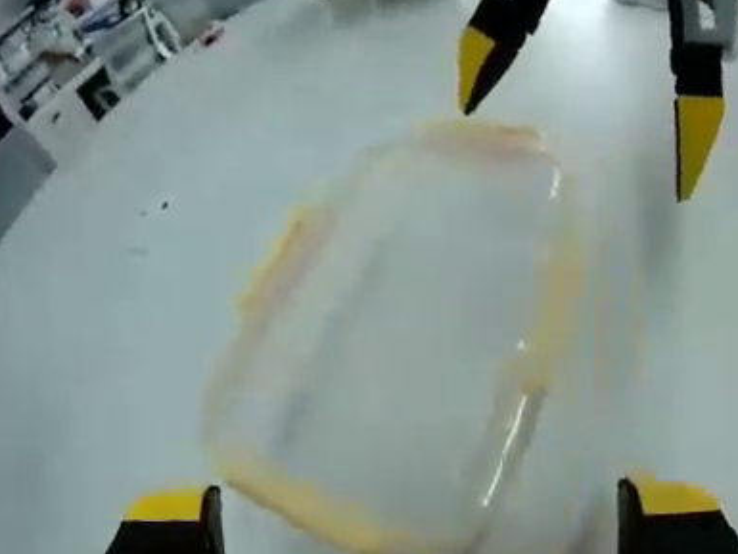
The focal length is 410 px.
- how far is the food container near column 401, row 347 from the white desk near column 104, row 336 in real life
- About 9.9 inches.
- how far is the surface at column 353, row 516 from the surface at column 432, row 317 in real life
- About 4.2 inches.
- how far is the surface at column 240, row 200 from the surface at column 175, row 188 in real life
- About 4.4 inches.
- how far is the surface at column 200, row 100 from the surface at column 144, row 12 in real life
- About 102.6 inches.
- How far away from the viewer does the food container near column 401, row 347 sit?
- About 8.1 inches.
- Compute the depth of the white desk near column 104, row 336 in camera coordinates.
- About 11.2 inches.
